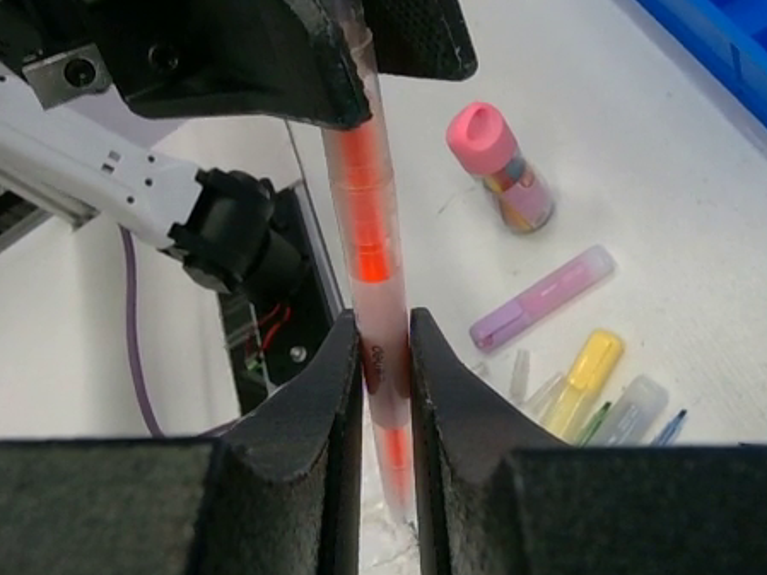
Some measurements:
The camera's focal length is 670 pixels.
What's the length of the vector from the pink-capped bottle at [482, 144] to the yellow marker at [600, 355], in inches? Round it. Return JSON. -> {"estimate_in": 6}
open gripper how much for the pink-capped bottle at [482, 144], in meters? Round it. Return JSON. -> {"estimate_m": 0.03}
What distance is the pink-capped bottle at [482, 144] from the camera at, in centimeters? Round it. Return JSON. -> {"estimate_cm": 45}
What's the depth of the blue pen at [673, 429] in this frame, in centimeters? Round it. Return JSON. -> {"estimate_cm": 42}
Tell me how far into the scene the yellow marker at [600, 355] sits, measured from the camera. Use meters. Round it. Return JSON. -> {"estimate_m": 0.45}
